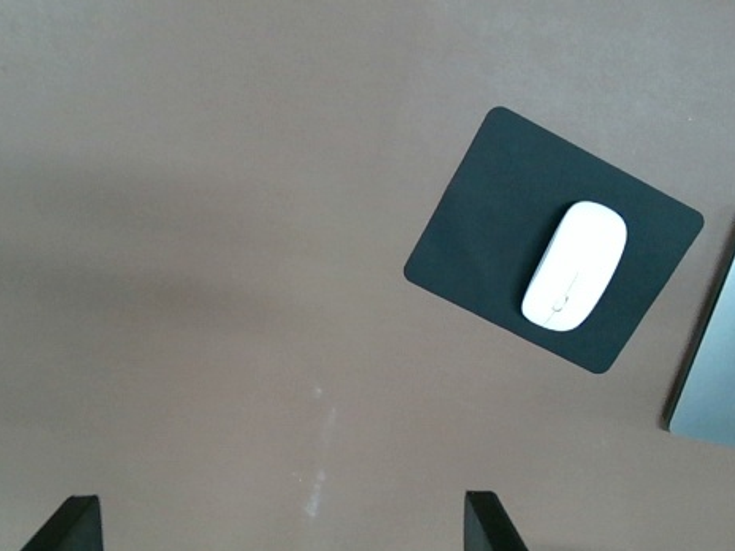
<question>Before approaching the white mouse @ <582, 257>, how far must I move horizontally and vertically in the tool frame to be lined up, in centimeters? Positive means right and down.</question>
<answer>(+21.9, -4.5)</answer>
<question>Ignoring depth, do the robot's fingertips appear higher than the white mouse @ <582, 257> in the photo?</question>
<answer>no</answer>
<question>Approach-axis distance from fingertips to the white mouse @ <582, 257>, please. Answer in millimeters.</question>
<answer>340</answer>
